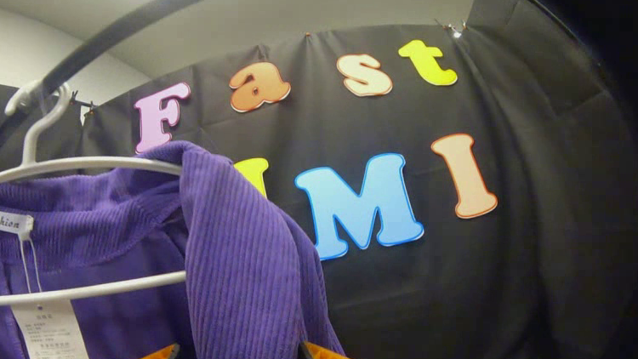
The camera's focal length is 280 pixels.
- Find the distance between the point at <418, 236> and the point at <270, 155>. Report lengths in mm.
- 525 mm
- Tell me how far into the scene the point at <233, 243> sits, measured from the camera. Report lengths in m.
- 0.118 m
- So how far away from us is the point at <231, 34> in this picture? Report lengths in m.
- 2.295 m
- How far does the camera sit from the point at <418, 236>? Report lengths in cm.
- 73.2 cm
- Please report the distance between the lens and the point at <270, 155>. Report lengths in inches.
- 33.6 in
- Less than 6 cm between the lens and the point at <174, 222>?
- No
